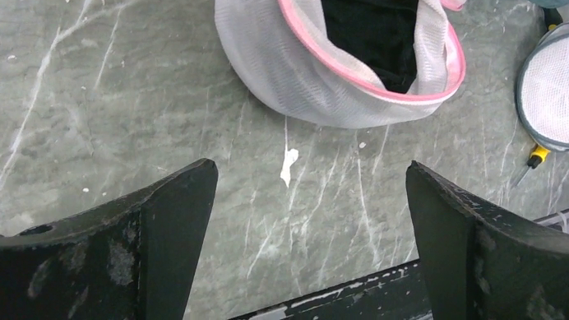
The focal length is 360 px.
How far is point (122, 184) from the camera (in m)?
0.247
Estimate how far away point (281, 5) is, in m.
0.230
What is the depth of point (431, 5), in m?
0.268
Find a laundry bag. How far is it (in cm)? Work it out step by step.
Position in the image: (339, 20)
Edge pixels: (216, 26), (451, 26)
Size in pixels = 451 - 216 = 235 px
Real size ≈ 17.9 cm
Depth = focal length · real size / size in pixels = 360 · 17.9 / 235 = 27.4 cm
